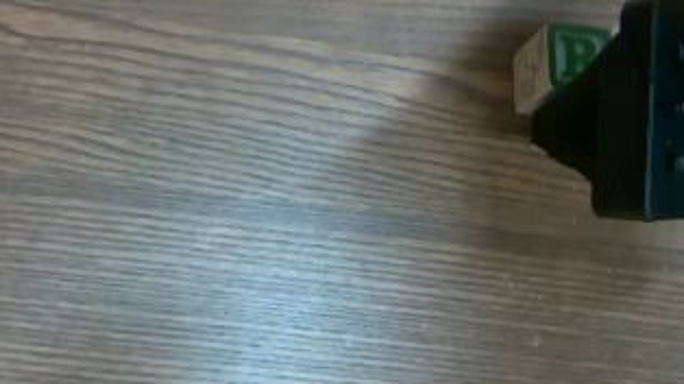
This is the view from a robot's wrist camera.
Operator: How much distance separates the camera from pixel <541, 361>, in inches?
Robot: 11.9 in
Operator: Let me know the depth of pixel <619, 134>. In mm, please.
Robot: 221 mm
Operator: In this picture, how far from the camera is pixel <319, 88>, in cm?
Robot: 31.0 cm
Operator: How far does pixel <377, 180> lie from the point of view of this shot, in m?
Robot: 0.305 m
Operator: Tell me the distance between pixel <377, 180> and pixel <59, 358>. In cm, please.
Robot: 14.7 cm
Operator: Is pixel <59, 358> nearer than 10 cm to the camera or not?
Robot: no
